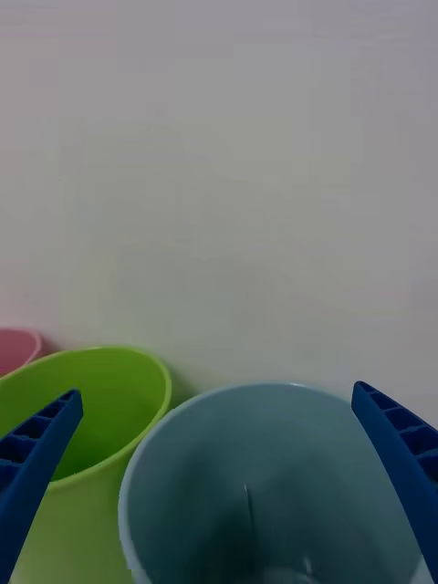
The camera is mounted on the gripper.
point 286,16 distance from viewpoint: 19.7 cm.
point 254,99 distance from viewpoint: 22.1 cm.
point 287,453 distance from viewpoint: 28.0 cm.
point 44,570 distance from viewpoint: 24.6 cm.
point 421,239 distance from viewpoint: 20.9 cm.
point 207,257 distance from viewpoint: 27.9 cm.
